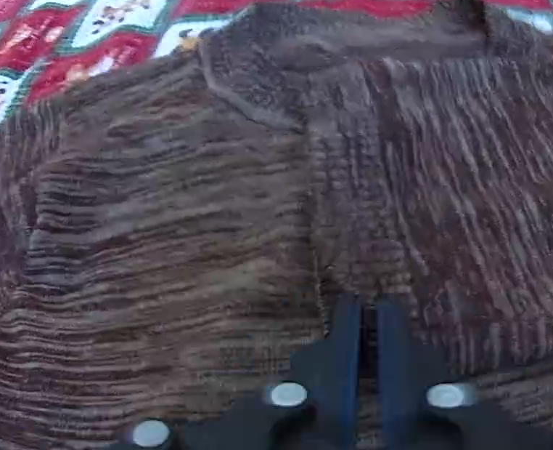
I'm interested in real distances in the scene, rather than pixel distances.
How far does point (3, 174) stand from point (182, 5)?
0.580 feet

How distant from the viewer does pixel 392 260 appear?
0.451ft

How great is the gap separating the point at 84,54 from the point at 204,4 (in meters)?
0.094

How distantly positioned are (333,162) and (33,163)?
0.536 feet

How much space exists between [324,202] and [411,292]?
4.4 centimetres

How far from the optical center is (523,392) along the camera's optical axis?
108 mm

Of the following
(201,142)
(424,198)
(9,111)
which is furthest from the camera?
(9,111)

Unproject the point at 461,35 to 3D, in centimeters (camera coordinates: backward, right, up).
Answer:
(-20.4, 9.5, 10.1)

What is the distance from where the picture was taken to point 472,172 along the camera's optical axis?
151mm

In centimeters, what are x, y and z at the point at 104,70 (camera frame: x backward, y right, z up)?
(-26.2, -11.5, 9.5)

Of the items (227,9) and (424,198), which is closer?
(424,198)

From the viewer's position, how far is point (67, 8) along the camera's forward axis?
344 millimetres

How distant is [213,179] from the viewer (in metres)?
0.178

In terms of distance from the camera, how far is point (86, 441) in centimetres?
12.3

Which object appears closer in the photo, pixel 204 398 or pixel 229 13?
pixel 204 398

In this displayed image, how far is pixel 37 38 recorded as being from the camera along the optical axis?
0.319 metres

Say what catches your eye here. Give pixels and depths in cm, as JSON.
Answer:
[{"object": "brown knit sweater", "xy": [209, 224], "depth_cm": 16.5}]

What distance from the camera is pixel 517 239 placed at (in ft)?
0.439
